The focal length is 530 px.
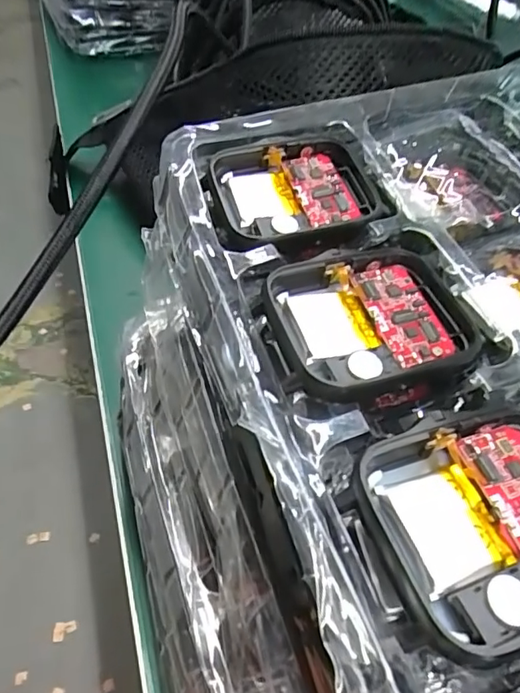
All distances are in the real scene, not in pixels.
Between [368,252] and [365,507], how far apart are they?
0.067m

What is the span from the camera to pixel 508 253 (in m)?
0.148

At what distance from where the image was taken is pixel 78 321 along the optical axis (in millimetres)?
1200

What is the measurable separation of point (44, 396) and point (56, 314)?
22.1cm

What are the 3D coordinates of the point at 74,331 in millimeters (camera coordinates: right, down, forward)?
(-420, -34, 1194)

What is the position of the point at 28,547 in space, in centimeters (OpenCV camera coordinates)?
(-39.1, 33.9, 89.2)

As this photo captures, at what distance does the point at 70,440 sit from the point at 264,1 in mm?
864

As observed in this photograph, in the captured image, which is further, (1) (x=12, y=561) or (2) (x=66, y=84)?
(1) (x=12, y=561)

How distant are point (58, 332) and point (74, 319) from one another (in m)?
0.049

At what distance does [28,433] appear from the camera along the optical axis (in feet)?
3.336

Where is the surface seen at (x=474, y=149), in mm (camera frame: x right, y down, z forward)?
(68, -63, 168)

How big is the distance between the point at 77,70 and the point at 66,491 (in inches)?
28.12

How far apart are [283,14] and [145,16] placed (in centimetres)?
15.4

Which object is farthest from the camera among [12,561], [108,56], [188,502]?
[12,561]

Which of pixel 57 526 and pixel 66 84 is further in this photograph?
pixel 57 526

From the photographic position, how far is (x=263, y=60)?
0.914ft

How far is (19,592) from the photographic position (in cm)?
85.9

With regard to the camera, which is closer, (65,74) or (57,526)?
(65,74)

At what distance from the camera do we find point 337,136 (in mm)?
164

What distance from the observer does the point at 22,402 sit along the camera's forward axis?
1057 mm

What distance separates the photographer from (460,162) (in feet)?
0.539

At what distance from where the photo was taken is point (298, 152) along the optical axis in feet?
0.519

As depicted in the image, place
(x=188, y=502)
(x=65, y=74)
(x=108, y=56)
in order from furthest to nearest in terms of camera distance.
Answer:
(x=65, y=74) → (x=108, y=56) → (x=188, y=502)
